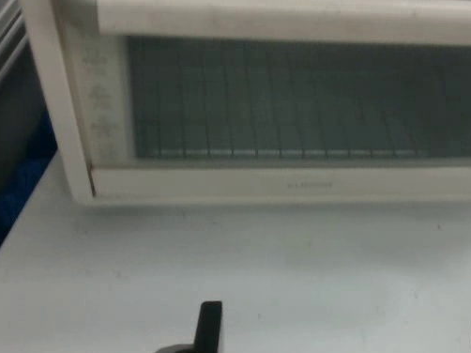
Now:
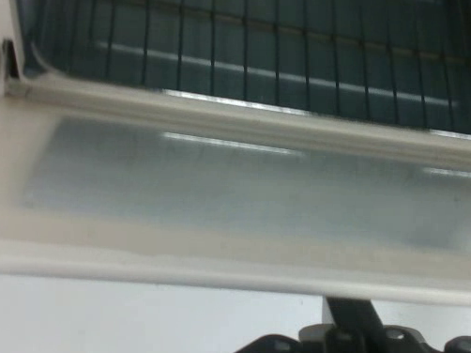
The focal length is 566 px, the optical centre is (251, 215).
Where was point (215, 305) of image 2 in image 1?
[263, 319]
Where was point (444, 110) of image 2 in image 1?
[413, 152]
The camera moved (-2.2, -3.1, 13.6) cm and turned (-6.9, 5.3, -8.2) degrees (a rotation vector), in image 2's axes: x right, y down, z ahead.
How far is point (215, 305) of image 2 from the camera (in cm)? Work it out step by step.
In image 1: (263, 319)
Lens distortion: small
With the camera's turn undone = (263, 319) rotated by (6.9, -5.3, 8.2) degrees = (201, 247)
Parallax in y = 247 - 305 = -58 px
Pixels from centre = 247 - 215 = 32 px
Depth = (focal length · move down - pixels from centre · move ahead) / parallax = (566 · (-3.1) - 32 · 13.6) / (-58) = (-1754.6 - 435.2) / (-58) = -2189.8 / (-58) = 37.8 cm
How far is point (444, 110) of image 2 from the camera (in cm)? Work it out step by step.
In image 1: (413, 152)
Lens distortion: small
With the camera's turn undone = (413, 152) rotated by (6.9, -5.3, 8.2) degrees = (372, 104)
Parallax in x = 372 - 444 = -72 px
Pixels from centre = 372 - 251 = 121 px
Depth = (focal length · move right - pixels from centre · move ahead) / parallax = (566 · (-2.2) - 121 · 13.6) / (-72) = (-1245.2 - 1645.6) / (-72) = -2890.8 / (-72) = 40.2 cm
